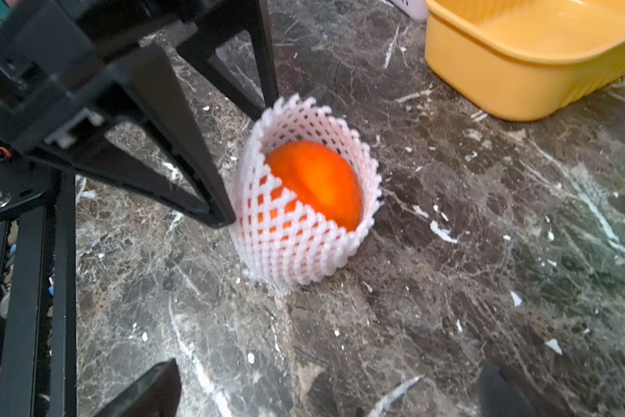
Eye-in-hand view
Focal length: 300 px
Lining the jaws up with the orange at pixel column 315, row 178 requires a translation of 0.007 m left and 0.025 m up.
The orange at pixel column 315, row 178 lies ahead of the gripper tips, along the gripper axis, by 0.092 m.
